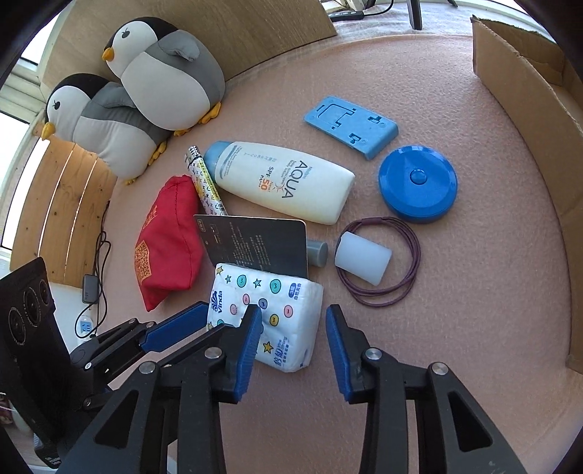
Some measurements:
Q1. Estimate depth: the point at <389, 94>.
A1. about 5.6 in

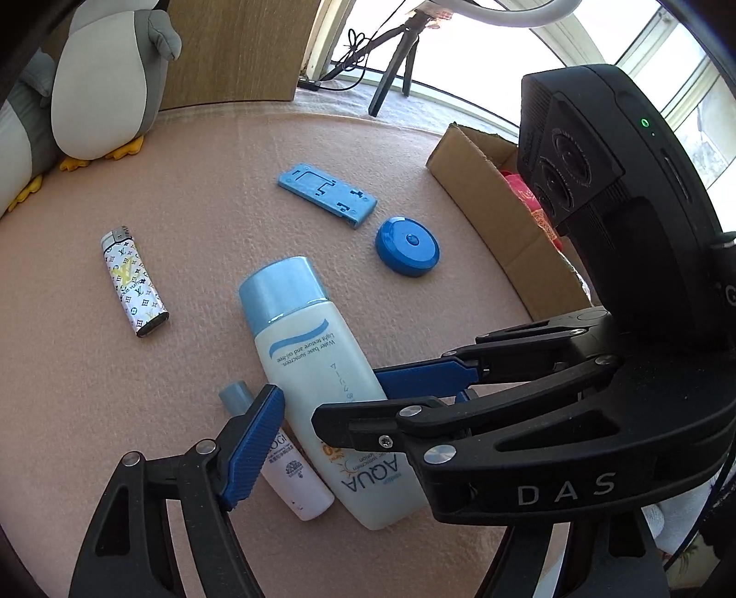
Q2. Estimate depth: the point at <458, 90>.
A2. about 19.3 in

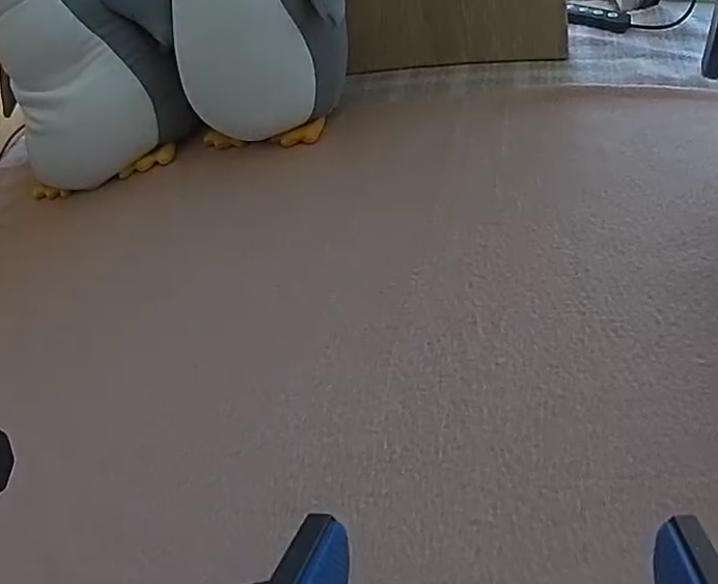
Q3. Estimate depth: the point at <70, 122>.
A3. about 18.5 in

